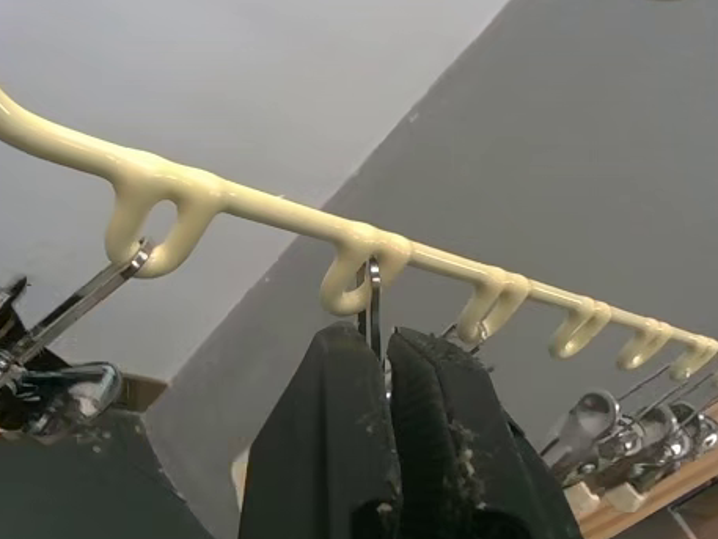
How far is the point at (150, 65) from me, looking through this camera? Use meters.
about 0.642 m
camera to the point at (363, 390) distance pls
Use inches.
about 2.9 in
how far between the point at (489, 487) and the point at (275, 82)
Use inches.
about 27.8 in
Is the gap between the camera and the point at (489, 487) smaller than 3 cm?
no
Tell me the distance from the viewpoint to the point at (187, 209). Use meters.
about 0.116 m
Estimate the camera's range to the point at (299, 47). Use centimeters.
about 70.0 cm
